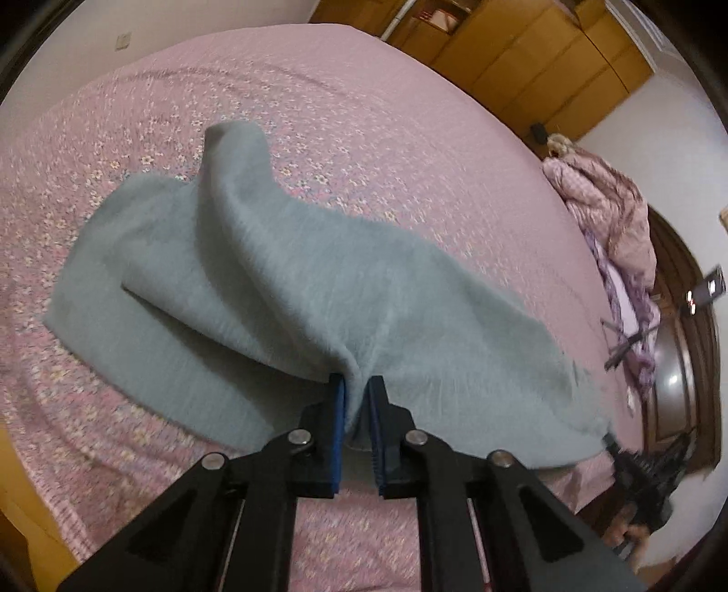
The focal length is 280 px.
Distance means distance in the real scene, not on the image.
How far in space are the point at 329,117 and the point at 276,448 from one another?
1.147 ft

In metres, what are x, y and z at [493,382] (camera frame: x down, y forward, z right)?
(0.065, 0.219, 0.122)

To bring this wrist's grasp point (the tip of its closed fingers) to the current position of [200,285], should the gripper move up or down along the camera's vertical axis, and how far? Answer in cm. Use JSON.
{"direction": "up", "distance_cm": 4.9}

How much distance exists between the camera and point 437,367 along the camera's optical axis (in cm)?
19.5

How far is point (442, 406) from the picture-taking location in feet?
0.603

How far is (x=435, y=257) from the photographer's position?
23.7 centimetres

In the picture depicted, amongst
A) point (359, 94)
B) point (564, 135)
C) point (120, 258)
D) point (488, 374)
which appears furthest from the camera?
point (564, 135)

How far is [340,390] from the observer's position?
0.109 m

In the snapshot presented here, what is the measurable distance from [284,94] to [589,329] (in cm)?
78.7

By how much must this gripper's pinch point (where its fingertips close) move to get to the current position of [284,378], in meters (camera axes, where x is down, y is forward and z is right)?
(0.005, 0.025, -0.041)

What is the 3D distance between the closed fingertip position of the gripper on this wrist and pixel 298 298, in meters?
0.051

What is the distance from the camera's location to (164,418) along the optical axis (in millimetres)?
121

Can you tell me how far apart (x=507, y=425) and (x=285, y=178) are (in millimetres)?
291

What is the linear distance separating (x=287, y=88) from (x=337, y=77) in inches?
5.97

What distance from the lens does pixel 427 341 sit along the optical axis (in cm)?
19.9

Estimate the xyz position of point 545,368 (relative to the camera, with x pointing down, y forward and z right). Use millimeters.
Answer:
(68, 262, 220)

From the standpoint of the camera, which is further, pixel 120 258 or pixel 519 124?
pixel 519 124

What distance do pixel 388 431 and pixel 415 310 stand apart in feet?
0.425

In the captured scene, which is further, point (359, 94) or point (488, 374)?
point (359, 94)

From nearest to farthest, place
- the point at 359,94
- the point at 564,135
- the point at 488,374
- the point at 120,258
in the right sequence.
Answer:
the point at 120,258 < the point at 488,374 < the point at 359,94 < the point at 564,135

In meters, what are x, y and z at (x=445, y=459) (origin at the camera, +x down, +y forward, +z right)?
(0.042, 0.067, 0.025)

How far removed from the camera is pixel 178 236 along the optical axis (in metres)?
0.151

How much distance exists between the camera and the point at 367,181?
0.262 meters

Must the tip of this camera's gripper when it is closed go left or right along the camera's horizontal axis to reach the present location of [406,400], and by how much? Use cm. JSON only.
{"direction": "right", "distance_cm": 3.4}

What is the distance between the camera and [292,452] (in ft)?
0.231

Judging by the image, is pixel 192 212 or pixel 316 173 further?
pixel 316 173

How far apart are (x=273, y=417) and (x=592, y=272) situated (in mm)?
1157
